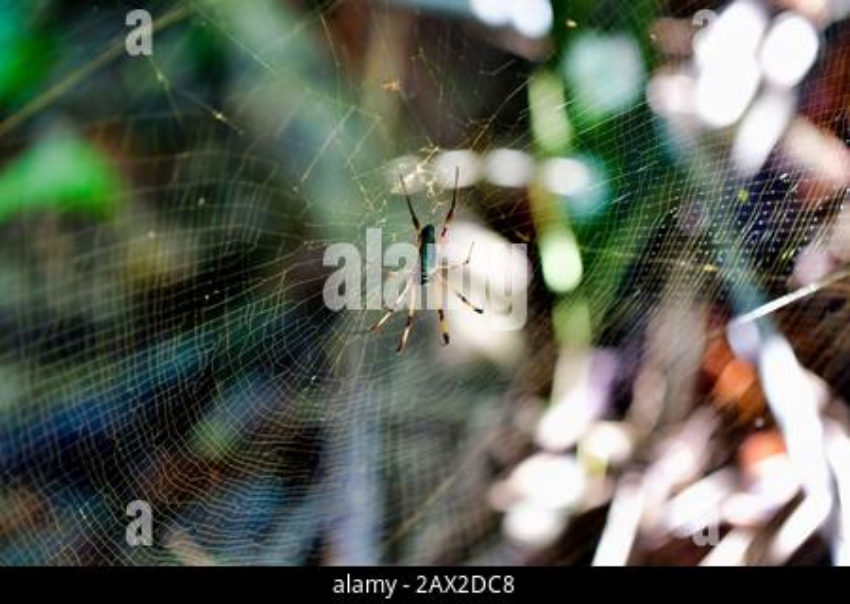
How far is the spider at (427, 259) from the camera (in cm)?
104.5
